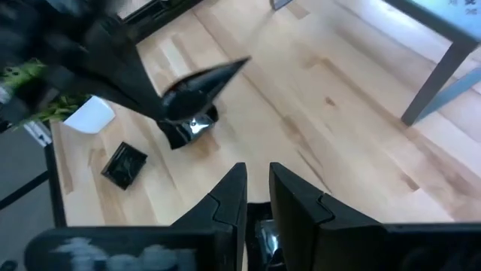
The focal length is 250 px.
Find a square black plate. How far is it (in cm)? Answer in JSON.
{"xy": [121, 170], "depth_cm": 38.6}
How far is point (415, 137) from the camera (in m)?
0.31
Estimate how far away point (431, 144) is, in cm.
30.0
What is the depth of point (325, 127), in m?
0.34
